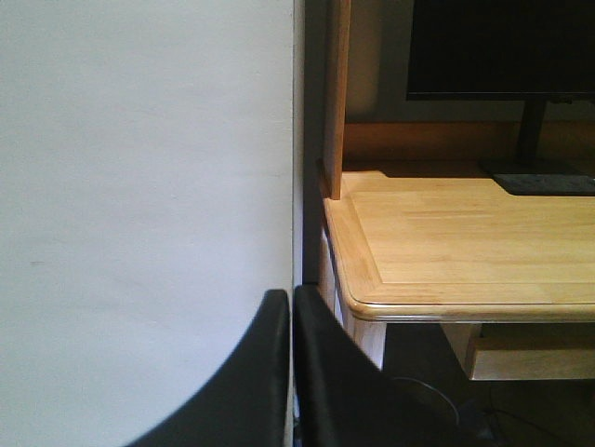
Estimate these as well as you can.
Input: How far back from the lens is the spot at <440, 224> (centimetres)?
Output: Approximately 68.1 cm.
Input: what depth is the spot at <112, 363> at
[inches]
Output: The camera is 35.4 in from the spot at <112, 363>.
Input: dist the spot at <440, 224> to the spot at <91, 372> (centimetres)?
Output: Just about 71.3 cm.
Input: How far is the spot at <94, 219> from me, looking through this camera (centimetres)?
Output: That's 78.4 cm.
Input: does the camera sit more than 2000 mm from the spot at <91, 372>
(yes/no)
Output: No.
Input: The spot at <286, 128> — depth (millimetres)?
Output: About 728 mm.
